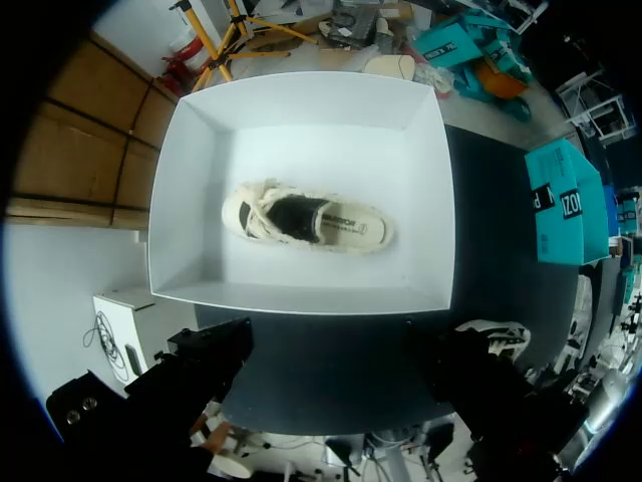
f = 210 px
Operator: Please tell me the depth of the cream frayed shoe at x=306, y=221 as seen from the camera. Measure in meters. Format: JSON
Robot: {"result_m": 0.265}
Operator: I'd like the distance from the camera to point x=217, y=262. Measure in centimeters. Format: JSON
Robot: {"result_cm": 34.5}
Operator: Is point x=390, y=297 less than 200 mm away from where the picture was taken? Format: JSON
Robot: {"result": false}
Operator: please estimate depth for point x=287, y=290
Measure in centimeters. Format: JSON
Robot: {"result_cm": 31.0}
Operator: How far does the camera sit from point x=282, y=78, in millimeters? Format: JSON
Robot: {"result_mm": 214}
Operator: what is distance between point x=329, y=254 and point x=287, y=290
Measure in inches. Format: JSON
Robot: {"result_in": 3.5}
